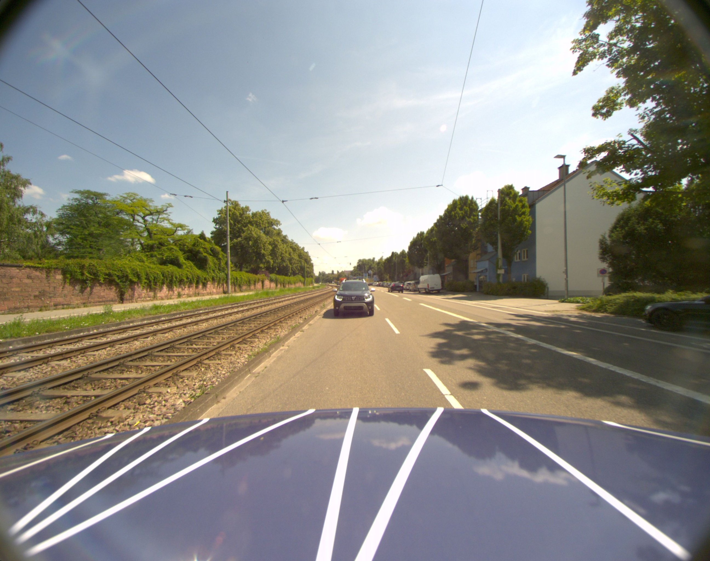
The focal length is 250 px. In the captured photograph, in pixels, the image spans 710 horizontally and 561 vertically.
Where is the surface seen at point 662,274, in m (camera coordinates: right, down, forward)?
(16.15, -0.49, 13.15)

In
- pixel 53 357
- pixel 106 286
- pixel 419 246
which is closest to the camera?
pixel 53 357

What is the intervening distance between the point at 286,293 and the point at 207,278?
868 cm

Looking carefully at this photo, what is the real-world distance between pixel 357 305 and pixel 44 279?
47.7 ft

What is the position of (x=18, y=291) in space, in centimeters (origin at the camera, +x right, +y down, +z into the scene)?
(-1441, 36, 1062)

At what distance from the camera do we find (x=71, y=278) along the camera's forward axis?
12.5 metres

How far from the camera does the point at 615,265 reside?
15581 mm

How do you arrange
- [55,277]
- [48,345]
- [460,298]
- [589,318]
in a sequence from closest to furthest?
[48,345] → [589,318] → [55,277] → [460,298]

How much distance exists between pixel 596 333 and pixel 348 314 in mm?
8404

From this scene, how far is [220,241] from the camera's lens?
1908 inches

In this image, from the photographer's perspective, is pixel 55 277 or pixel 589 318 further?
pixel 55 277

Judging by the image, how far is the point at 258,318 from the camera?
11779 mm

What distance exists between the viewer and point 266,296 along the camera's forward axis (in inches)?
931

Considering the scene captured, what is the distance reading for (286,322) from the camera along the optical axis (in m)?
10.7

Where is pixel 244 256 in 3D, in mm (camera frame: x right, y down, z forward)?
(-19766, -4758, 43867)

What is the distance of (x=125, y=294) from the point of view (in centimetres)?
1523

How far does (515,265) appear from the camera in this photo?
2824 centimetres

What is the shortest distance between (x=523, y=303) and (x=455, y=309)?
777 centimetres

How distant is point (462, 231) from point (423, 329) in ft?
99.7

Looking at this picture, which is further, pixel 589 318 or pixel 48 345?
pixel 589 318

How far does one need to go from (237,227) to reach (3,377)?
42753mm

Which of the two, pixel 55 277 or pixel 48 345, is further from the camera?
pixel 55 277

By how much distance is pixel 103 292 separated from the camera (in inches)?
557
